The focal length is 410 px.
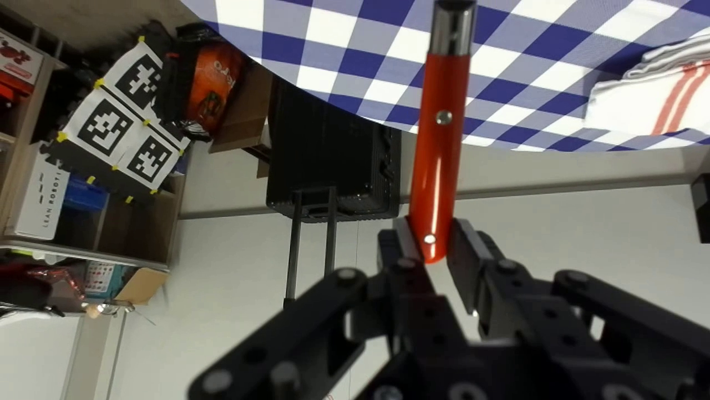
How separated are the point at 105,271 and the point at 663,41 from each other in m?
1.85

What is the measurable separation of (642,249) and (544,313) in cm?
124.6

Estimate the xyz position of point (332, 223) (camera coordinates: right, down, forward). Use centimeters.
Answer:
(-6.5, 7.1, 121.8)

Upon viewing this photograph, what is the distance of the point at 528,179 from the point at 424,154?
4.071 feet

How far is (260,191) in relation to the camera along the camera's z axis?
1776mm

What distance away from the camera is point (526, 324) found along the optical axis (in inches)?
3.90

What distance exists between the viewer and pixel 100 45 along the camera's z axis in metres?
1.50

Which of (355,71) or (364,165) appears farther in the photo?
(364,165)

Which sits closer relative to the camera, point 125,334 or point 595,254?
point 595,254

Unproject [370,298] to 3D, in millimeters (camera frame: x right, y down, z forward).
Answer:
(5, 29, 119)

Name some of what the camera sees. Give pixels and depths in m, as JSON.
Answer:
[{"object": "slim red-handled metal spoon", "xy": [441, 150], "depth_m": 0.147}]

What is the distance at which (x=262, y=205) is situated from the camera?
175.4 centimetres

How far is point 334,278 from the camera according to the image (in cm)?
11.7

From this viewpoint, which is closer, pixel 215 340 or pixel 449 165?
pixel 449 165

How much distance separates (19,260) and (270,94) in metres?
1.11

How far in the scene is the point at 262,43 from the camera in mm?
398

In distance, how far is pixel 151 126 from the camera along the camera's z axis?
167.9 cm

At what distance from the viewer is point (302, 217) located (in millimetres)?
1432
